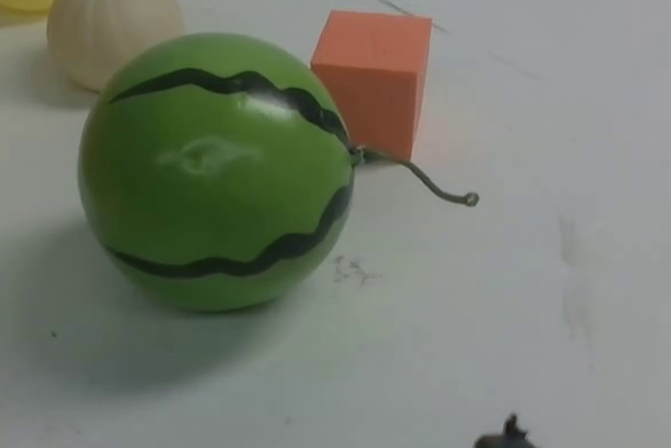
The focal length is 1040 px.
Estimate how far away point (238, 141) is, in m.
0.248
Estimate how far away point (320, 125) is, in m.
0.258
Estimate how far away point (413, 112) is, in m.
0.325
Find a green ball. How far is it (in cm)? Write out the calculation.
Pixel: (215, 172)
Edge pixels: (127, 63), (306, 276)
Span in pixels = √((306 - 127)² + (276 - 63)²) = 278 px
Physical span ≈ 7.2 cm
Depth = focal length · physical span / span in pixels = 1040 · 7.2 / 278 = 26.9 cm
